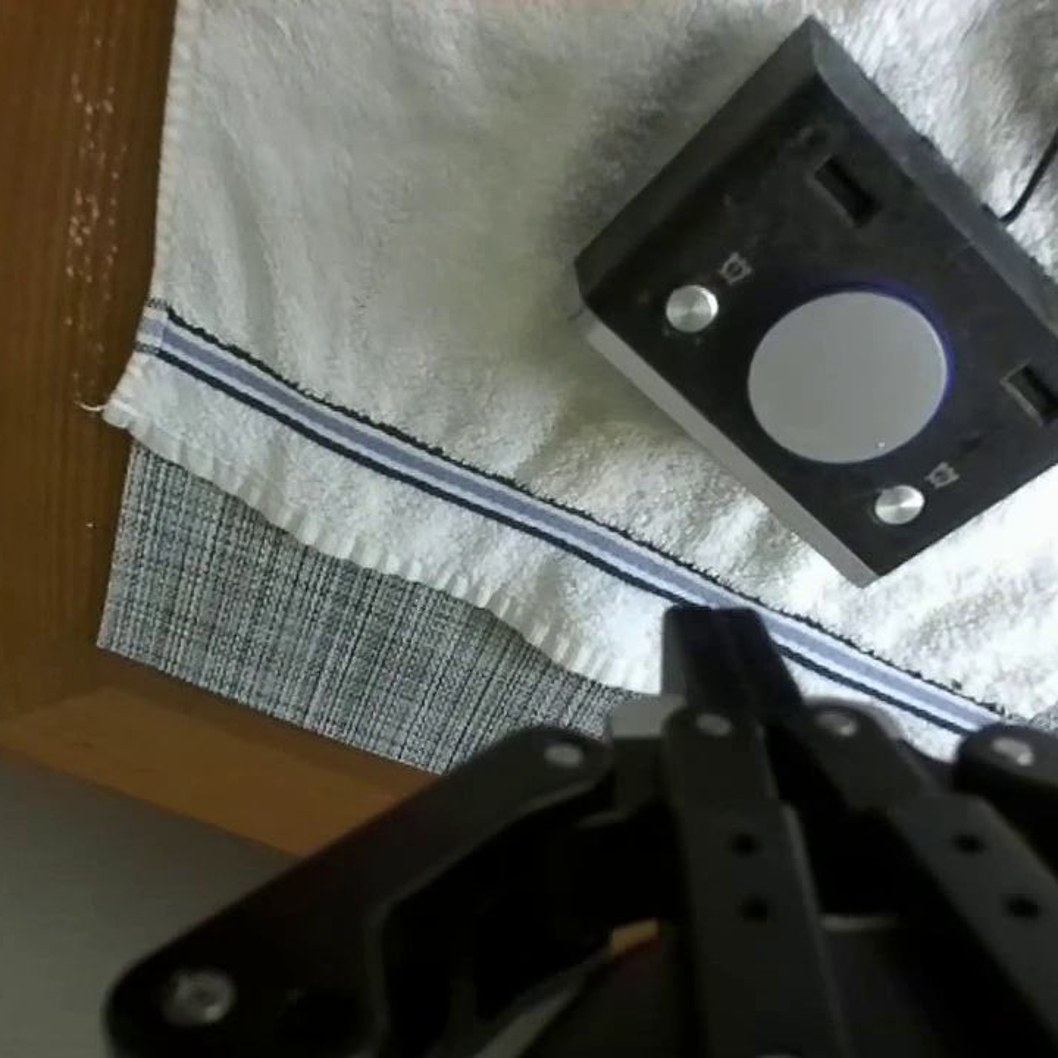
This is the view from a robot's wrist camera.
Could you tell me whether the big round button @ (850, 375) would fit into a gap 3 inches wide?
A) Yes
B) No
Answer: A
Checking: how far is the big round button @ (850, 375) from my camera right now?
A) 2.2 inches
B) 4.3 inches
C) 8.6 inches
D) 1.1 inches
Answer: C
